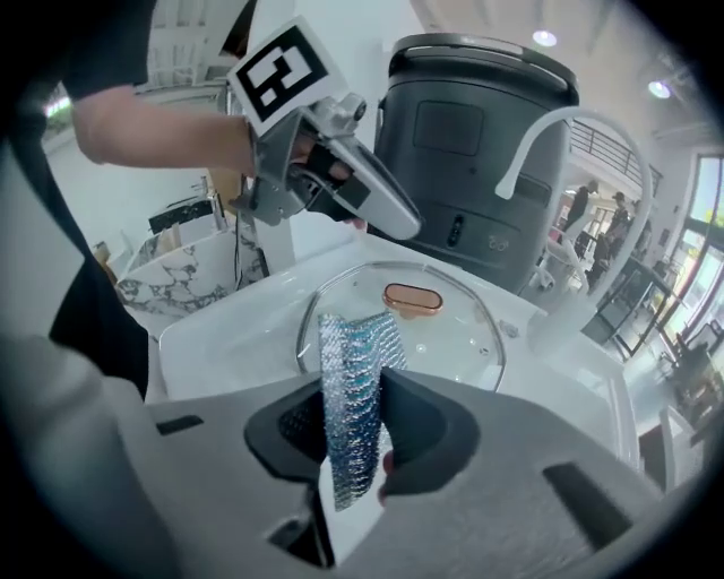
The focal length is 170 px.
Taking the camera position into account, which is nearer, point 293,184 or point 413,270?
point 293,184

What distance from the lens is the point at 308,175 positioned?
0.365 feet

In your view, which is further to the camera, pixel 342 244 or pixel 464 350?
pixel 342 244

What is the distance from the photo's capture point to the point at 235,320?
211 mm

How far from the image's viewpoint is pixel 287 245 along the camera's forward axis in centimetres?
33.5

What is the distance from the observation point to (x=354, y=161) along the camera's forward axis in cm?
9.7

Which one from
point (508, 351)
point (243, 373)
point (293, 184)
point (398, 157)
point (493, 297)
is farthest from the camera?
point (398, 157)

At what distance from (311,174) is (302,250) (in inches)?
9.82

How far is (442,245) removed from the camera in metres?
0.447

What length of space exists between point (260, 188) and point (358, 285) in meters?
0.233

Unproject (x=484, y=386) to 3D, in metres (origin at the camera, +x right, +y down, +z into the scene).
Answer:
(0.156, 0.136, 0.176)

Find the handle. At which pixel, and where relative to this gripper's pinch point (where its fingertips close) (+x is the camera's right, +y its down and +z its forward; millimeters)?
(413, 299), offset (63, -34, 90)

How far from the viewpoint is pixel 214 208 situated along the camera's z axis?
0.516m

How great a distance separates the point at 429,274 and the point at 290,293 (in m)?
0.266

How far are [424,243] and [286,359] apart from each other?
1.442ft

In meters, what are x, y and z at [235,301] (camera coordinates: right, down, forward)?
(-0.198, 0.028, 0.221)

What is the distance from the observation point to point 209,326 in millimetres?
189

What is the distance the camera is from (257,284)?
9.88 inches
